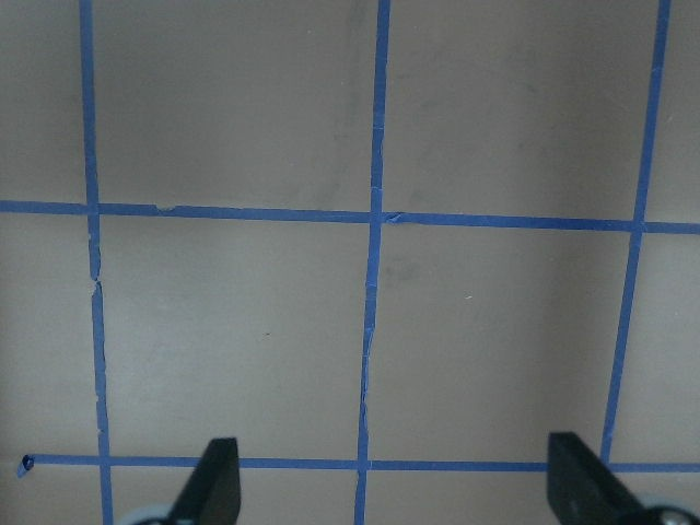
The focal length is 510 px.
Q: Along the viewing direction, how far away is the spot at 518,314? No need to be exact.
A: about 47 cm
Q: Distance of the spot at 21,407 from the lens? No need to be exact.
A: about 47 cm
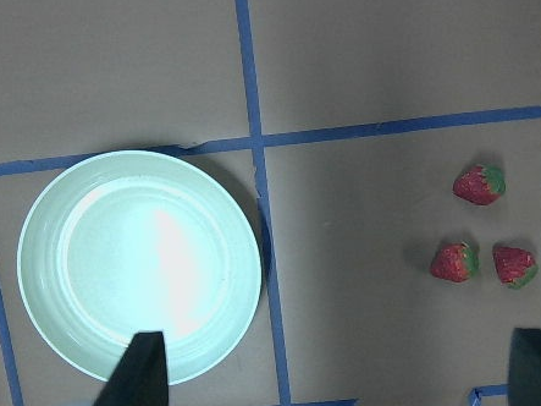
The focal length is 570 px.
Q: Along the viewing direction, how far away is the spot at 299,142? No need to be exact.
A: about 46 cm
Q: Distance of the spot at 77,361 from the lens? No need to be exact.
A: about 48 cm
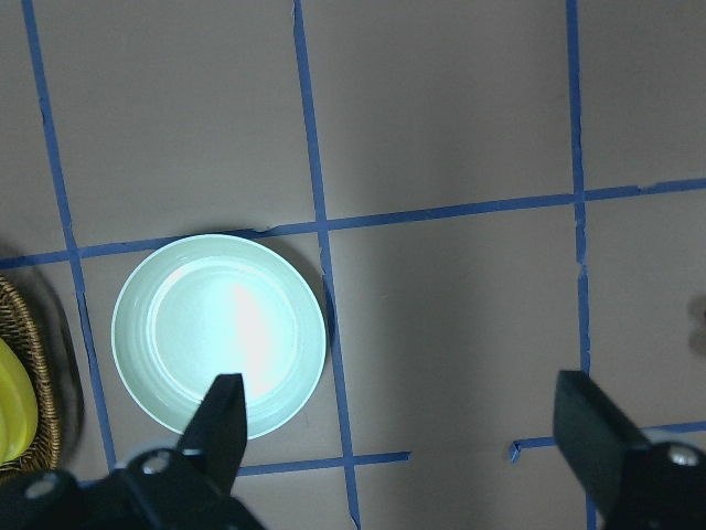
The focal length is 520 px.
Q: Along the viewing direction, how far away is the spot at 93,242? No need to be exact.
A: about 48 cm
Q: Distance of the spot at 93,452 from the lens? No need to be exact.
A: about 52 cm
